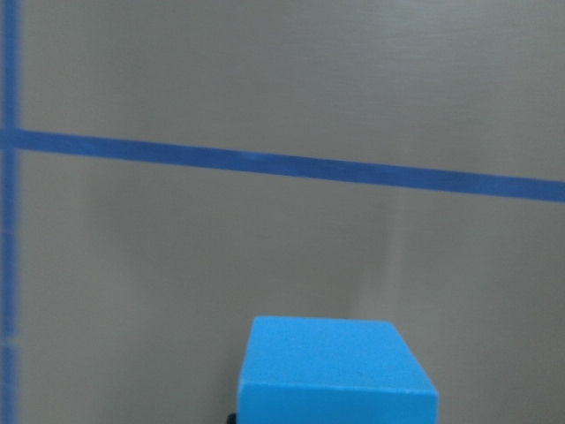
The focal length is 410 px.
From the look of it, pixel (530, 70) is 19.2 centimetres from the camera.
Pixel (340, 149) and pixel (70, 167) are 13.6 centimetres apart.
Looking through the camera, pixel (18, 28) is about 20.3 centimetres away.
Pixel (114, 358) is at a depth of 20.9 centimetres.
Relative to the camera, pixel (340, 149) sits at a depth of 19.8 centimetres.
The distance from the camera to pixel (542, 402) comes out to 19.8 centimetres.
The distance from the camera to pixel (54, 65) is 20.3 centimetres.
